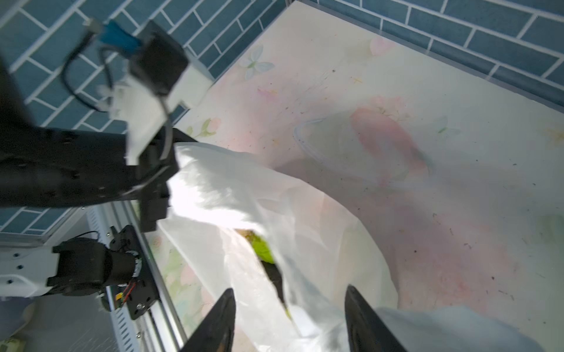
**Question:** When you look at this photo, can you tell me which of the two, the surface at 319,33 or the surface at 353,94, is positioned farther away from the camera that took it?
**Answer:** surface at 319,33

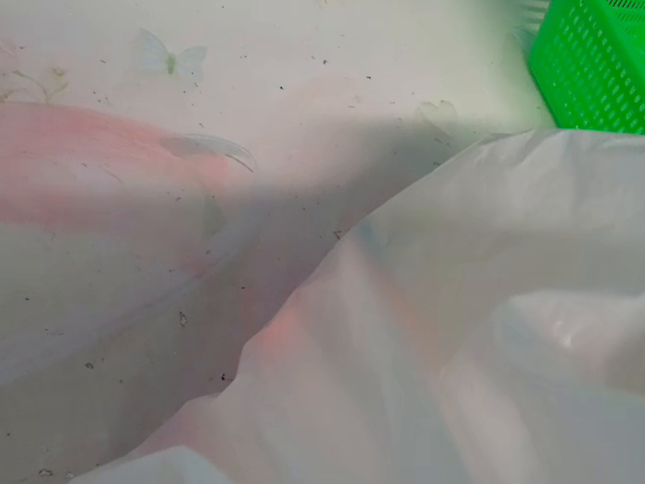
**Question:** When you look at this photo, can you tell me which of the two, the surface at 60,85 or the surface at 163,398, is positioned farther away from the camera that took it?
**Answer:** surface at 60,85

